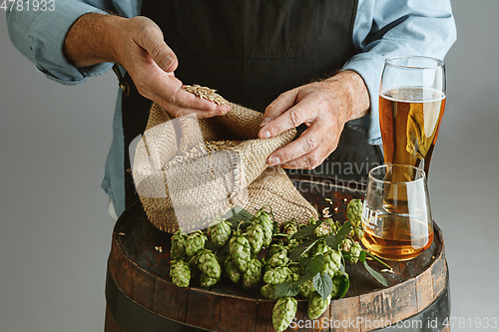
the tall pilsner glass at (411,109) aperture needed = 98 millimeters
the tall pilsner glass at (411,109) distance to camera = 1018 millimeters
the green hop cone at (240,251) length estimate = 50 millimeters
